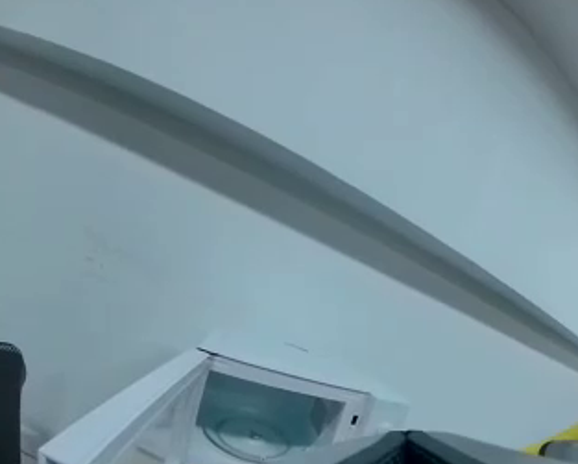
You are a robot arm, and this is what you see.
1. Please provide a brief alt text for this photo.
A white microwave with its door open is seen at a tilted angle against a pale wall.
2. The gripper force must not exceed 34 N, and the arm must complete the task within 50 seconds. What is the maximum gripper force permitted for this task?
The maximum permitted gripper force is 34 N.
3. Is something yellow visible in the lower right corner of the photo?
Yes, something yellow is partly visible in the lower right corner.
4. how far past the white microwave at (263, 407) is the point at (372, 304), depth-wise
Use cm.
about 21.9 cm
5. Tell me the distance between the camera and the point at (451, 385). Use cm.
about 93.4 cm
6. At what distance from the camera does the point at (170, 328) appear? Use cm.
about 85.7 cm
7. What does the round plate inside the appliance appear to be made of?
Clear glass
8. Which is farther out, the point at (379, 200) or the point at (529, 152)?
the point at (529, 152)
